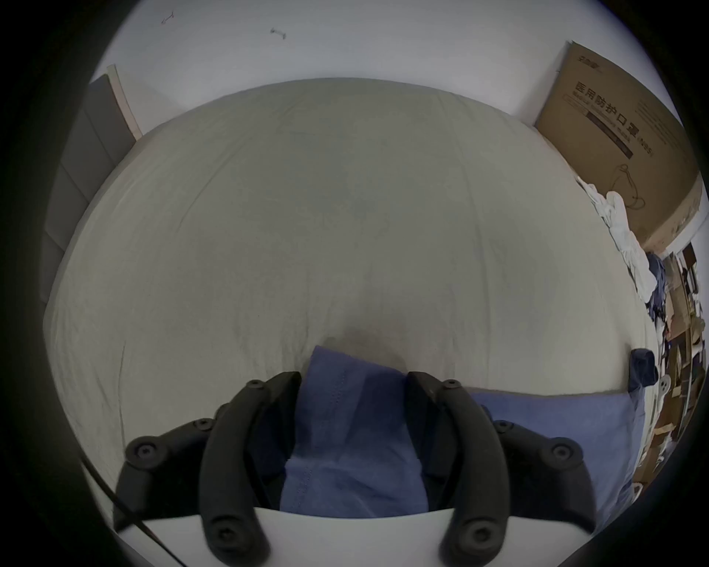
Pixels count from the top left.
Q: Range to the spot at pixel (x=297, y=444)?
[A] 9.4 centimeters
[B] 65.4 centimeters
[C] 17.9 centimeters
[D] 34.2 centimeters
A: A
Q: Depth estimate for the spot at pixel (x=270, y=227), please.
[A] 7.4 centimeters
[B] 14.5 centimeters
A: B
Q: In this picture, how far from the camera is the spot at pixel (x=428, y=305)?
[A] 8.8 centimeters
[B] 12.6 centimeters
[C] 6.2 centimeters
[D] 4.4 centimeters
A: B
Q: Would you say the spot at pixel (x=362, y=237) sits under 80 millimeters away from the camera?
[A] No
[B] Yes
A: A
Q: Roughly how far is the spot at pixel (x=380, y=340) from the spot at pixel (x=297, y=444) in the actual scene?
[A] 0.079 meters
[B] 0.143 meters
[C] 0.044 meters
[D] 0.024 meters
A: A
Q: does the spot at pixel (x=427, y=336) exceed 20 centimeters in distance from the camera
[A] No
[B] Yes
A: A
